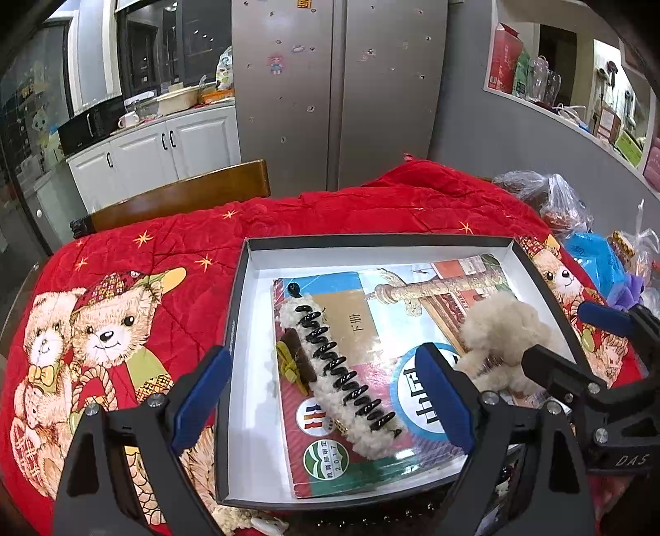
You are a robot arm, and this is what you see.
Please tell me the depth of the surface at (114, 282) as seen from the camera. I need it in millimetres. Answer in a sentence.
The range from the camera to the surface at (114, 282) is 230 millimeters.
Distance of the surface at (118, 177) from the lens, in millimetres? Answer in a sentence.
Looking through the camera, the surface at (118, 177) is about 1155 millimeters away.
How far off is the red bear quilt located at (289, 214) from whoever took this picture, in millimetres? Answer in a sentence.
In this image, the depth of the red bear quilt located at (289, 214) is roughly 312 millimeters.
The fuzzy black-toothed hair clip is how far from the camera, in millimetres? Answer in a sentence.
By my estimate, the fuzzy black-toothed hair clip is 146 millimeters from the camera.
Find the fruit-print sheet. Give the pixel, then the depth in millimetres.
I don't see the fruit-print sheet anywhere in the frame.
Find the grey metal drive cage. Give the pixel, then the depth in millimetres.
I can't answer that: there isn't a grey metal drive cage in the photo.
